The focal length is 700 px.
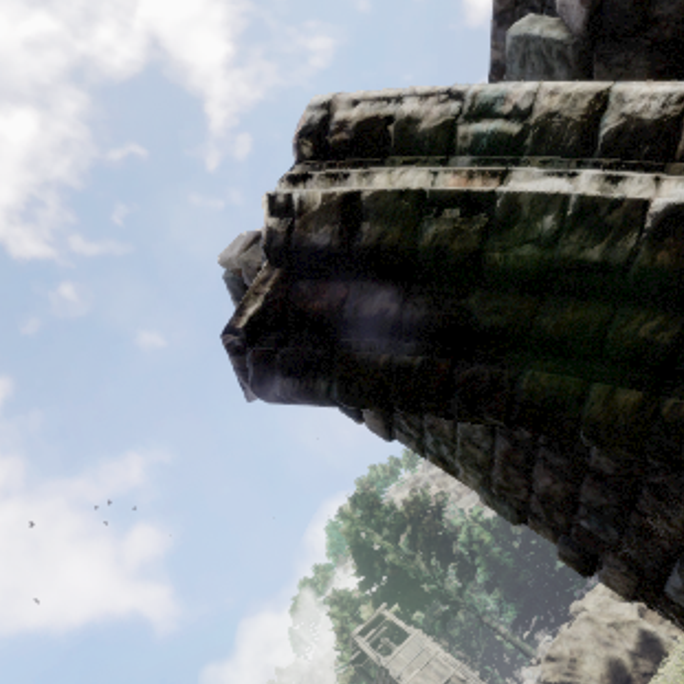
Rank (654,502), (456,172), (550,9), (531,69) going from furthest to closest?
(550,9), (654,502), (531,69), (456,172)

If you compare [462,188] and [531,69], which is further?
[531,69]

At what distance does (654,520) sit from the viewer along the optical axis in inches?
239

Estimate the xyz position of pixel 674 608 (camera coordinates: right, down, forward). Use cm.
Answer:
(281, 230, 681)

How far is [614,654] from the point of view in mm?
30397

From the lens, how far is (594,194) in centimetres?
178

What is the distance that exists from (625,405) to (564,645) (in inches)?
1244

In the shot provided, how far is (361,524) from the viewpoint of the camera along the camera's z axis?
161ft

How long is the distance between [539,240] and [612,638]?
1301 inches

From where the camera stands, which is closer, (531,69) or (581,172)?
(581,172)

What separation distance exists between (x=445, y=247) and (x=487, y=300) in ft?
0.60

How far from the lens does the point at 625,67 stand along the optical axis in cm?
365

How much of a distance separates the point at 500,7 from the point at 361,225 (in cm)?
975

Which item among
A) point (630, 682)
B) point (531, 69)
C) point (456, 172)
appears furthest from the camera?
point (630, 682)

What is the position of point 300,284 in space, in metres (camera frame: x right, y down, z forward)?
(-0.14, -0.17, 2.07)

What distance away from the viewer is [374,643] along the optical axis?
4407 cm

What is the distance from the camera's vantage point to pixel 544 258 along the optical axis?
186cm

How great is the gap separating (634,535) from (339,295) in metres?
5.30

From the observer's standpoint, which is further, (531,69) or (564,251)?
(531,69)

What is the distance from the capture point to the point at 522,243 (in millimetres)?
1870

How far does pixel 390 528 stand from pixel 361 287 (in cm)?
4903

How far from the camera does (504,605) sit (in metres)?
51.7

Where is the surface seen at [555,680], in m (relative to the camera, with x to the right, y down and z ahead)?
(7.90, 13.00, 29.56)
